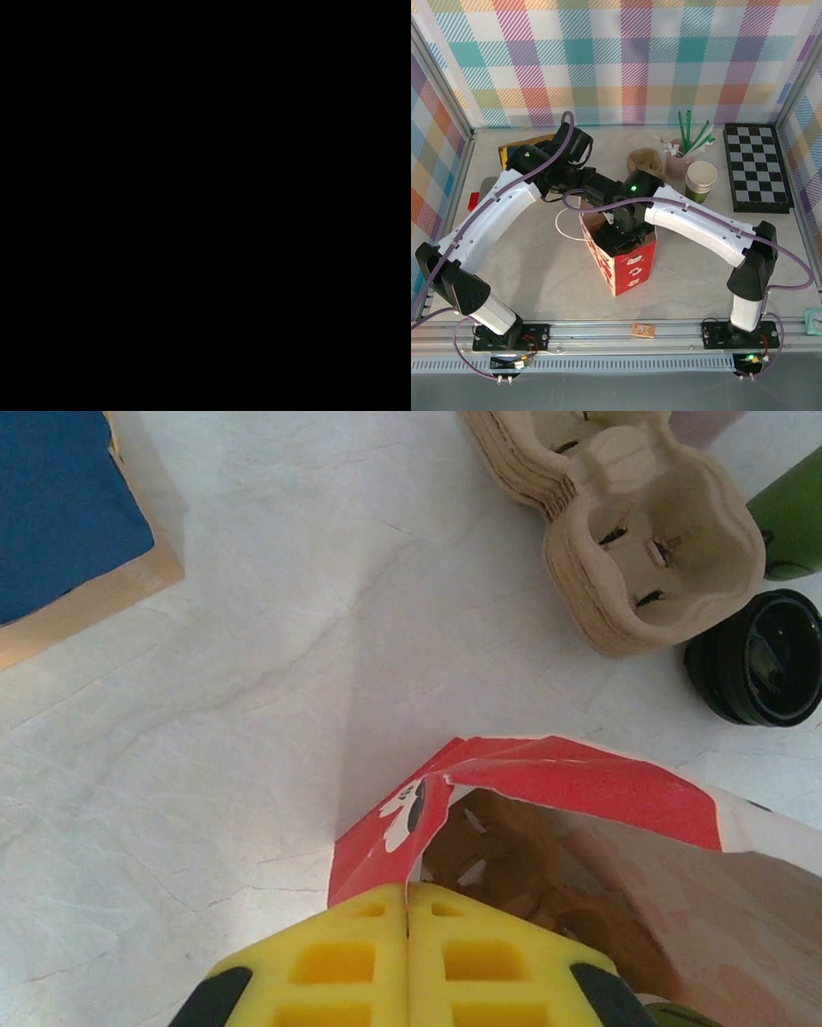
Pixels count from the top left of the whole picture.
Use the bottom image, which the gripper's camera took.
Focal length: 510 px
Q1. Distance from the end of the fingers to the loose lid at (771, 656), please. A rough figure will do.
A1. Estimated at 37cm.

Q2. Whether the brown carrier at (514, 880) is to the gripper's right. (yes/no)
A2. Yes

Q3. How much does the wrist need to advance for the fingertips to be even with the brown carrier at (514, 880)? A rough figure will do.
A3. Around 17cm to go.

